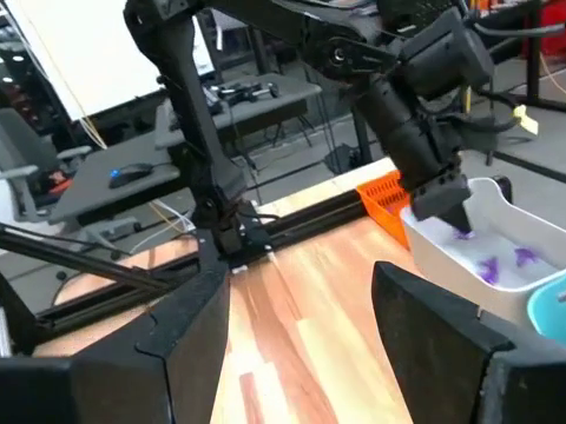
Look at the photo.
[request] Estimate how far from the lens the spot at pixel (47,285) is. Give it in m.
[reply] about 2.42 m
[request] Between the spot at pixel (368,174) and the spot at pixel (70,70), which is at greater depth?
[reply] the spot at pixel (70,70)
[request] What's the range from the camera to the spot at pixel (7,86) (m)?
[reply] about 3.02 m
